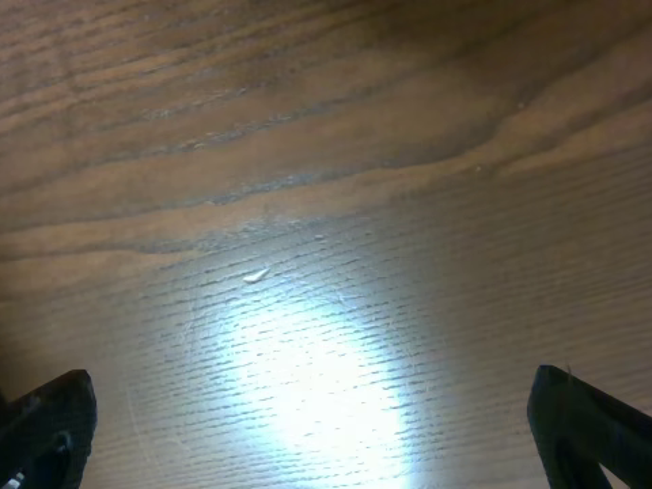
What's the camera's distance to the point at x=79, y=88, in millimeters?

189 millimeters.

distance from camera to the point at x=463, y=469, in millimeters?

242 millimeters.

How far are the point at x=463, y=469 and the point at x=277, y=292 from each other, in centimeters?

14.2 centimeters.

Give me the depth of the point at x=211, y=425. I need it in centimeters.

23.5 centimeters.

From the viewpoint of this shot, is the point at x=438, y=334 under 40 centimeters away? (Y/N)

Y.

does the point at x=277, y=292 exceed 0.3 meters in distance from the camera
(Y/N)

N.

